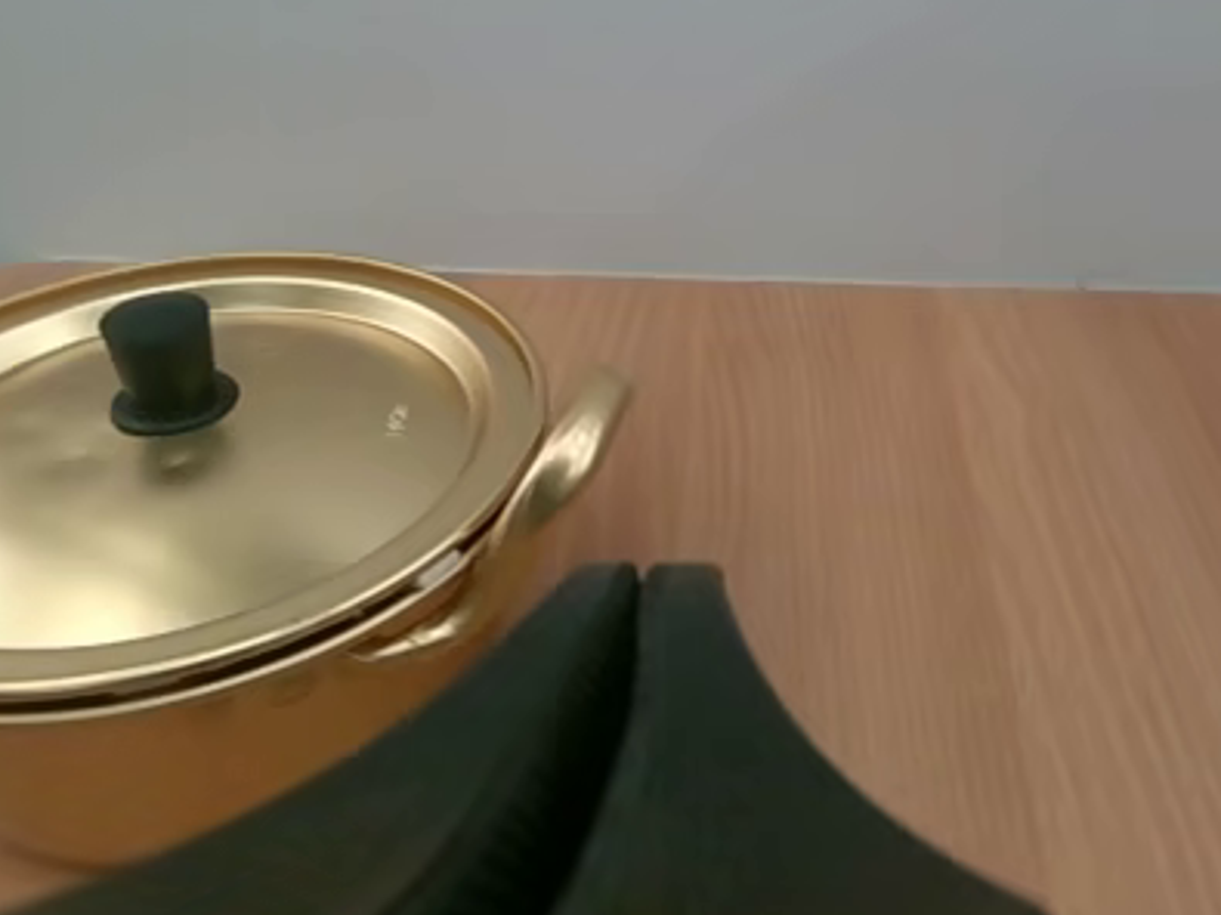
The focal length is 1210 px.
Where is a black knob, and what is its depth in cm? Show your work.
Pixel: (174, 391)
Opposite edges: (159, 296), (178, 430)
Apparent size = √((178 − 159)² + (430 − 296)²) = 135 px
Physical size ≈ 3.0 cm
Distance from the camera = focal length × physical size ÷ apparent size = 1210 × 3.0 ÷ 135 = 26.9 cm
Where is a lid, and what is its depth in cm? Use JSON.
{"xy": [131, 480], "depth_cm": 24.8}
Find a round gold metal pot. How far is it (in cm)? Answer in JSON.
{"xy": [131, 629], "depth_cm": 21.6}
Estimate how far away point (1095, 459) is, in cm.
39.9
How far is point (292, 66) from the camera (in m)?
0.46
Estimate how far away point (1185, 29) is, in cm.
45.3
